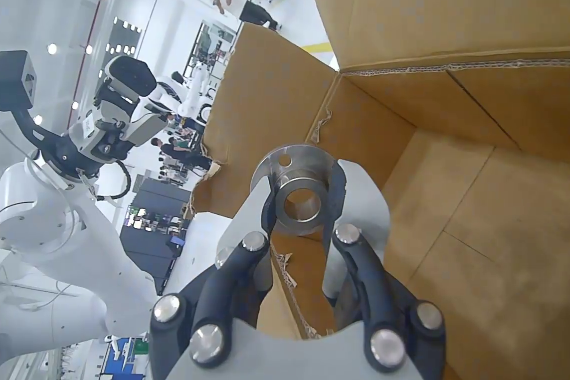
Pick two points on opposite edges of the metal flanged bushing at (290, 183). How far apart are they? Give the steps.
Real size ≈ 5.0 cm
Edge pixels: (283, 232), (296, 144)
Size in the image = √((296 − 283)² + (232 − 144)²) = 89 px
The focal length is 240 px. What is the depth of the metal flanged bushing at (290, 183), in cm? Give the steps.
Distance from the camera = focal length × real size / size in the image = 240 × 5.0 / 89 = 13.5 cm
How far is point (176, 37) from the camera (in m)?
5.716
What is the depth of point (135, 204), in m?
4.318
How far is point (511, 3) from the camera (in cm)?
10.1
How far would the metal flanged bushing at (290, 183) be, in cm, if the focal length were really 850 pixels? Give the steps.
Distance from the camera = focal length × real size / size in the image = 850 × 5.0 / 89 = 47.8 cm
